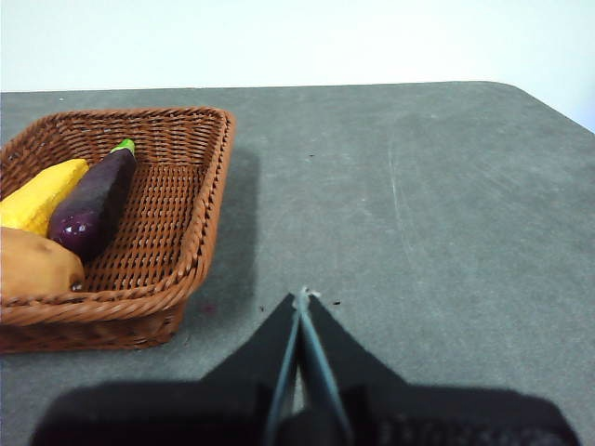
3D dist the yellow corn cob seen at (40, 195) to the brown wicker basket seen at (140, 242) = 7.7 cm.
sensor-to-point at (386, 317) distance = 28.4 cm.
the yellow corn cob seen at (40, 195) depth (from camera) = 30.7 cm.
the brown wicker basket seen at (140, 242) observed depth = 33.8 cm.
